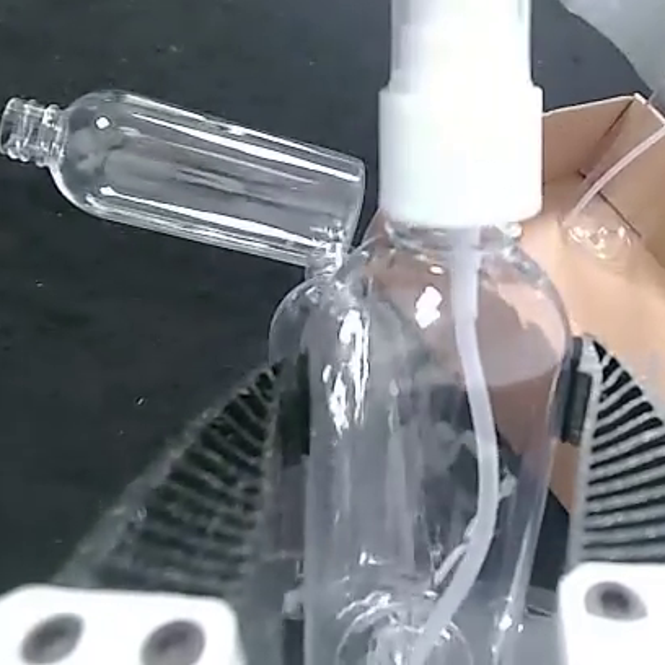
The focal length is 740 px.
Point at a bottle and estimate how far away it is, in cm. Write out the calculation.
Pixel: (137, 160)
Edges: (161, 231), (195, 114)
Size in pixels = sqrt((195 - 161)**2 + (231 - 114)**2) = 122 px
Actual size ~ 4.0 cm
Distance from the camera = focal length * actual size / size in pixels = 740 * 4.0 / 122 = 24.3 cm
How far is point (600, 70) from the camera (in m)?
0.47
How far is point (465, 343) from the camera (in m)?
0.12
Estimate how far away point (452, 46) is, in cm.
11.0
